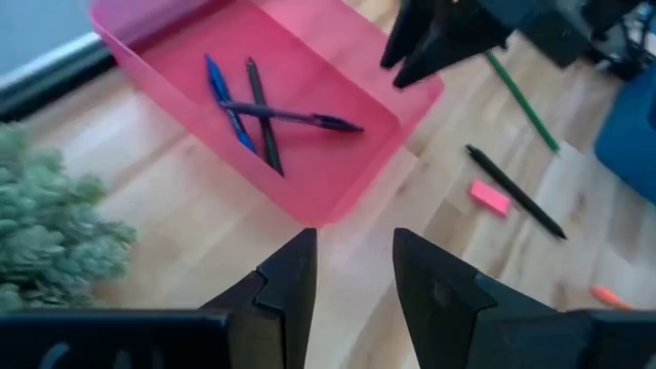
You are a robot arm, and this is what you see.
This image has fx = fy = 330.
* **end effector lateral offset to the red eraser at x=486, y=195:** Right: 6.1 in.
* **the red eraser at x=486, y=195 camera depth:** 13.9 in.
